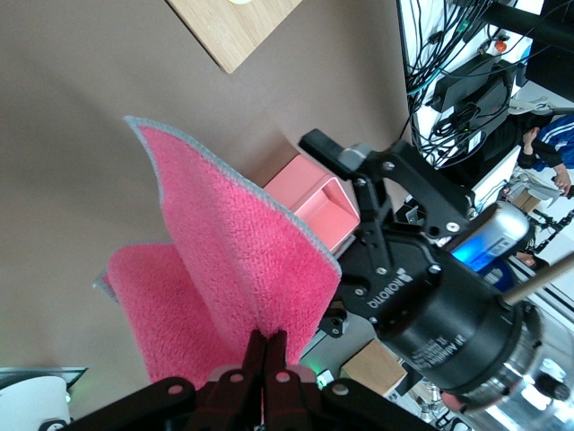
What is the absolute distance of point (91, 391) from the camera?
82.7cm

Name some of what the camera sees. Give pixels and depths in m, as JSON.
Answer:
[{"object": "blue jacket", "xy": [549, 148], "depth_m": 2.250}]

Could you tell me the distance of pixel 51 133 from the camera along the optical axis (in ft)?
1.36

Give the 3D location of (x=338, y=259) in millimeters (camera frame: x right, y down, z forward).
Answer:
(36, 30, 256)

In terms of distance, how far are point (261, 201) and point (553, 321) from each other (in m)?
0.23

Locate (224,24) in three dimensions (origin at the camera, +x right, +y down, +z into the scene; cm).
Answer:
(-8.3, -24.9, 44.2)

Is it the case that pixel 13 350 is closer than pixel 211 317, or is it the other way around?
pixel 211 317

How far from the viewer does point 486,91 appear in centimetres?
95.7

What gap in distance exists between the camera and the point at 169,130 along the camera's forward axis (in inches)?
6.71

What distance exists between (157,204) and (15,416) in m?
0.52

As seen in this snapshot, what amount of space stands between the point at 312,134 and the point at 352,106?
0.55 m

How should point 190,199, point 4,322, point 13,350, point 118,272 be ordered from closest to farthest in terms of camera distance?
point 190,199, point 118,272, point 4,322, point 13,350

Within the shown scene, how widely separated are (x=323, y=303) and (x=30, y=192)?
1.486ft

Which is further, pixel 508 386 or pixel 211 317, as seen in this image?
pixel 508 386

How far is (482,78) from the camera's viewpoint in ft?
3.10

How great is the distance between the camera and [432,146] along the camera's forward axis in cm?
109.2

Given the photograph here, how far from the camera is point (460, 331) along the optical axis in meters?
0.21

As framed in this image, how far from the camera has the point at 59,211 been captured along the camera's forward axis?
48.6 centimetres
